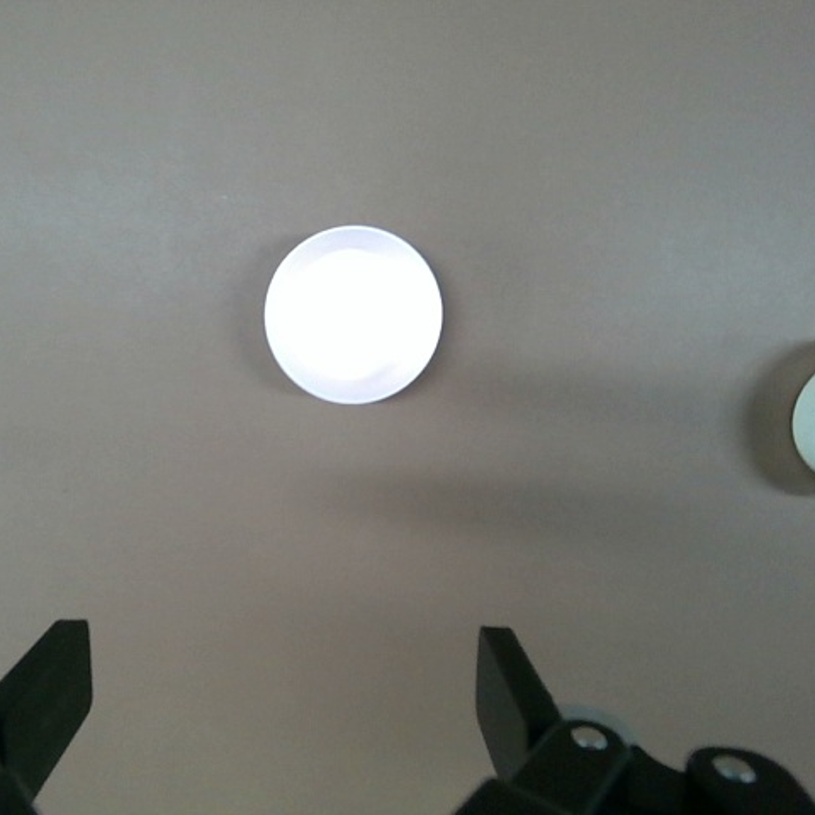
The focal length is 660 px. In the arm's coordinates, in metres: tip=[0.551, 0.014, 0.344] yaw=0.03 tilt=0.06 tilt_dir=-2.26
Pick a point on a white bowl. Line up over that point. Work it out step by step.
White bowl: pixel (352, 306)
Spot straight below the gripper: (330, 436)
Error right in the picture ≈ 0.018 m
Error up in the picture ≈ 0.098 m
Picture right, in the arm's axes = (cos(yaw), sin(yaw)) = (cos(0.03), sin(0.03)) = (1.000, 0.030)
Picture up, in the arm's axes = (-sin(yaw), cos(yaw)) = (-0.030, 1.000)
Move = error right × picture right + error up × picture up = 0.018 × (1.000, 0.030) + 0.098 × (-0.030, 1.000) = (0.015, 0.099) m
Target = tip + move = (0.551, 0.014) + (0.015, 0.099) = (0.566, 0.113) m
Length of the move = √(0.015² + 0.099²) = 0.100 m
Already lined up (within 0.02 m)? 0.100 ≥ 0.02, so no
